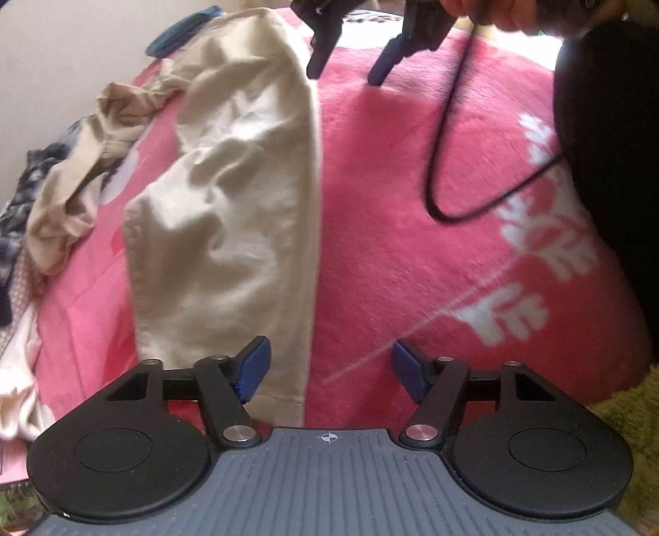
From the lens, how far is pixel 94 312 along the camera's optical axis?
0.266m

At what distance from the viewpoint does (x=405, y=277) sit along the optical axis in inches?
6.49

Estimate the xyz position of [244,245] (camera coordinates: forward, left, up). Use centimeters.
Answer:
(21.2, 6.2, 1.8)

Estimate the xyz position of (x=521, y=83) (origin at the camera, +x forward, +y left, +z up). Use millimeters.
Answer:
(187, -159, 158)

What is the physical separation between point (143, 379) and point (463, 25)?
404mm

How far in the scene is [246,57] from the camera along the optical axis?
314 millimetres

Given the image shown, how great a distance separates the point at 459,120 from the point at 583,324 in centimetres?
15.8

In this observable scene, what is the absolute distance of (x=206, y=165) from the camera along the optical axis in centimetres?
23.5

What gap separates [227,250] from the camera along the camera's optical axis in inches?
8.45

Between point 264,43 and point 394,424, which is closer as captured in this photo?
point 394,424

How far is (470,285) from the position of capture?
150mm

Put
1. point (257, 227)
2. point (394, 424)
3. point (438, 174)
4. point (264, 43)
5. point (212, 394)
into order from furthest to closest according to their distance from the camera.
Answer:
point (264, 43), point (257, 227), point (438, 174), point (394, 424), point (212, 394)

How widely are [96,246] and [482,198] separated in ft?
1.400

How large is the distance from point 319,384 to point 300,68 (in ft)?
0.944

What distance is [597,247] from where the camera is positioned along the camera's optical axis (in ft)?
0.418

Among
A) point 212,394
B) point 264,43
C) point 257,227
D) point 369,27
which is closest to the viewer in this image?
point 212,394

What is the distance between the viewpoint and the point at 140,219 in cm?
21.6

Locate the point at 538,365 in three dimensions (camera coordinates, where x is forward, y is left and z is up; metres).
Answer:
(0.123, -0.101, -0.046)

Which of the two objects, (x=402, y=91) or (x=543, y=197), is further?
(x=402, y=91)

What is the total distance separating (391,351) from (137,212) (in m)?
0.219

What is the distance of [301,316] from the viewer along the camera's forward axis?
0.178 m

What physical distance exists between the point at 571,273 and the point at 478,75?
0.596ft

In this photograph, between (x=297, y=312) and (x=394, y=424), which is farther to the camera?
(x=297, y=312)
